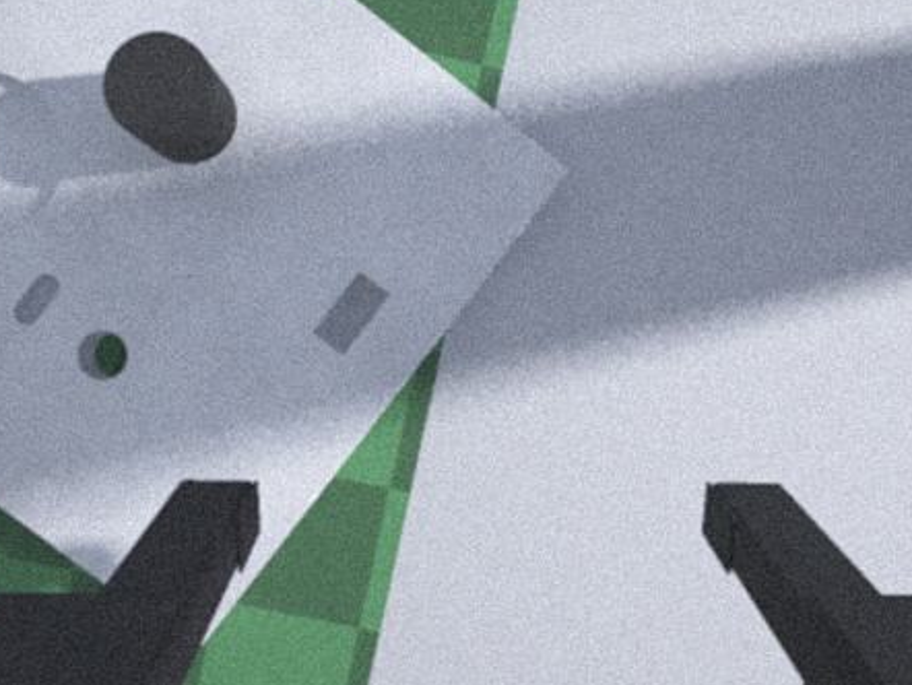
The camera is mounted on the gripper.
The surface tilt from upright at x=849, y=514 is 90°.
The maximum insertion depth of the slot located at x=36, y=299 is 0.7 cm.
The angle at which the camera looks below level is 88°.
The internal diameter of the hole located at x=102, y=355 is 1.5 cm.
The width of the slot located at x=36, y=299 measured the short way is 0.8 cm.
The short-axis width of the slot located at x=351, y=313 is 1.2 cm.
